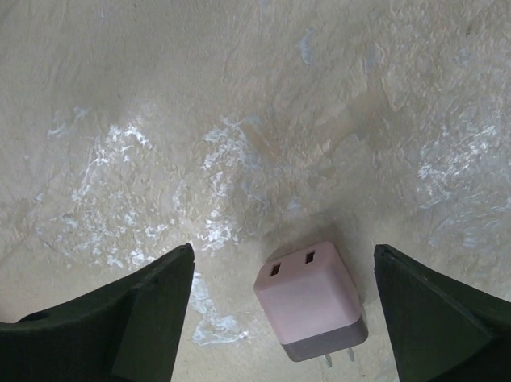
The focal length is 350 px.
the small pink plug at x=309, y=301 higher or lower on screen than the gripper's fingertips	Lower
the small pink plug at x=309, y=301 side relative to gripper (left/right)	Right
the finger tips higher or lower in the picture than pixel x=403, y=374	Higher
